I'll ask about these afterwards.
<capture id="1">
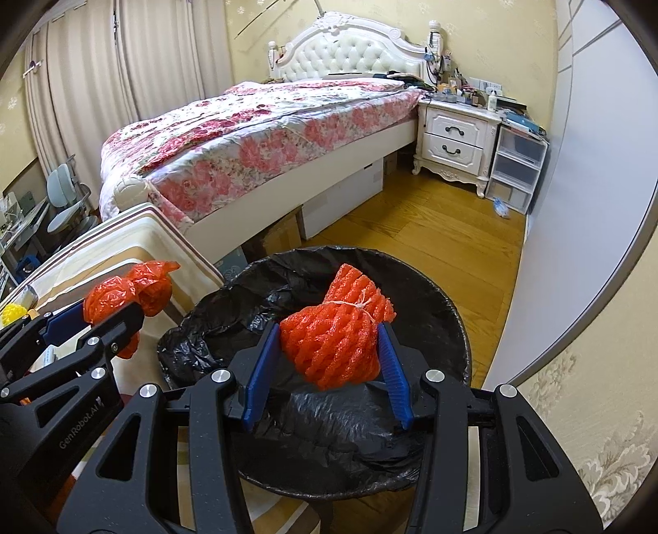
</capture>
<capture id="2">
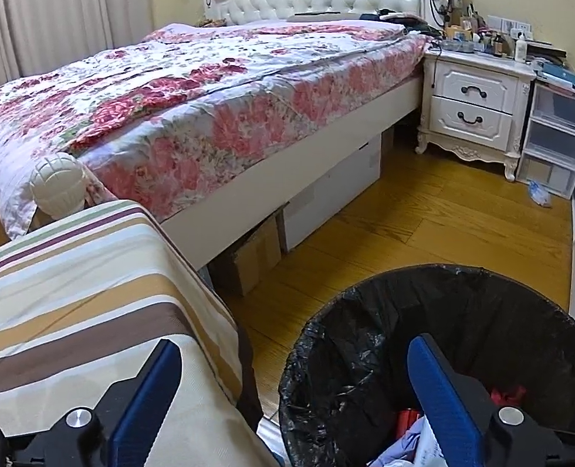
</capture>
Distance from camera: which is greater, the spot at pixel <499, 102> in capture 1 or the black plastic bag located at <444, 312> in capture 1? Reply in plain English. The spot at pixel <499, 102> in capture 1 is further.
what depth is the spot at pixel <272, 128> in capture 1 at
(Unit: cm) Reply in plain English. Roughly 70.9 cm from the viewpoint.
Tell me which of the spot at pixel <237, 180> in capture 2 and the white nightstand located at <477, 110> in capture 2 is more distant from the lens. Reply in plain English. The white nightstand located at <477, 110> in capture 2, it's more distant.
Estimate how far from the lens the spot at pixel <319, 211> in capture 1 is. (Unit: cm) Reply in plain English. 115.0 cm or so.
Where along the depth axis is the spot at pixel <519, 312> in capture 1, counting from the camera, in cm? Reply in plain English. 64.8 cm, roughly.
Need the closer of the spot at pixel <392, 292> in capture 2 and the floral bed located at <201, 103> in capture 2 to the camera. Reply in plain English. That's the spot at pixel <392, 292> in capture 2.
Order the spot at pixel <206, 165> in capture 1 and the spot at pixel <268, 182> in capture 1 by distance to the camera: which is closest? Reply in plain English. The spot at pixel <206, 165> in capture 1, I think.
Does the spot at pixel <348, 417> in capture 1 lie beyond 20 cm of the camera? yes
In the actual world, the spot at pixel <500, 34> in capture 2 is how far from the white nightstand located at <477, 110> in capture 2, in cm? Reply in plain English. roughly 51.7 cm
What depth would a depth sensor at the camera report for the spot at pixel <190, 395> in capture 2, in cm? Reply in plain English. Depth: 16.6 cm.
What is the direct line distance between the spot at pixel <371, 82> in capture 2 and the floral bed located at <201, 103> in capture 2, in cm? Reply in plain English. It's about 71.6 cm.
